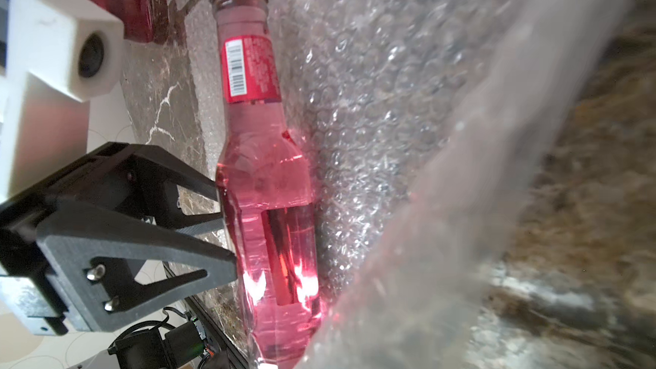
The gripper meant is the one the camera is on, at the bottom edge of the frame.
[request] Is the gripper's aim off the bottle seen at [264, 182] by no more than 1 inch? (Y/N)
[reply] N
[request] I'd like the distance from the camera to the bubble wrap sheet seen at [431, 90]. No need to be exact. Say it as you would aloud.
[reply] Four inches
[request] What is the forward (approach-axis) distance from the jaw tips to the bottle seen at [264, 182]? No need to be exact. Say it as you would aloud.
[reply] Two inches
